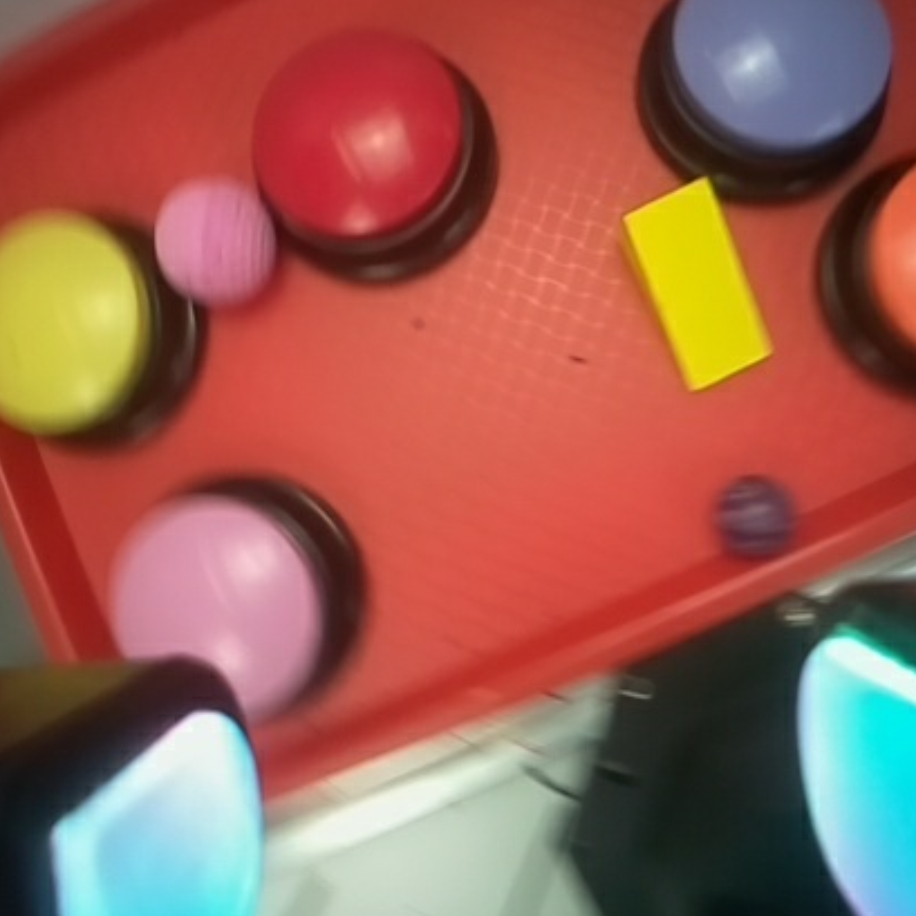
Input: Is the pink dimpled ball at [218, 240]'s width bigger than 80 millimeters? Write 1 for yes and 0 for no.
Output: 0
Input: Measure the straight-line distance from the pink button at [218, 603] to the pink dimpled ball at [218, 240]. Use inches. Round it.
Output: 5
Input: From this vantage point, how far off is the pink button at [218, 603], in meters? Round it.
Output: 0.23
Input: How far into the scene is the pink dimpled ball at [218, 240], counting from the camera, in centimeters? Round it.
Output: 24
